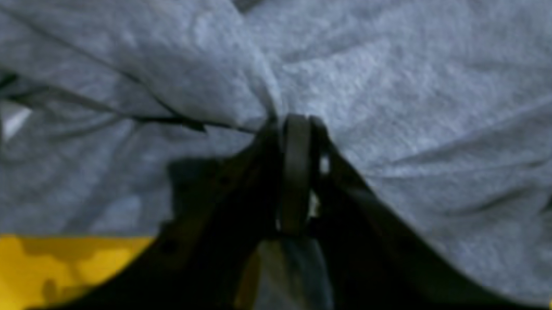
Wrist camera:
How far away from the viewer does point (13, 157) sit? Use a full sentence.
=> From the viewpoint of this photo, point (13, 157) is 11.8 centimeters away.
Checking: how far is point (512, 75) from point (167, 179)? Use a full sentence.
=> A string stretched from point (512, 75) to point (167, 179) would measure 17.7 centimeters.
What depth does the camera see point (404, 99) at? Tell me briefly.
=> The photo places point (404, 99) at a depth of 13.3 centimeters.
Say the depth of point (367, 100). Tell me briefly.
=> The depth of point (367, 100) is 12.9 centimeters.
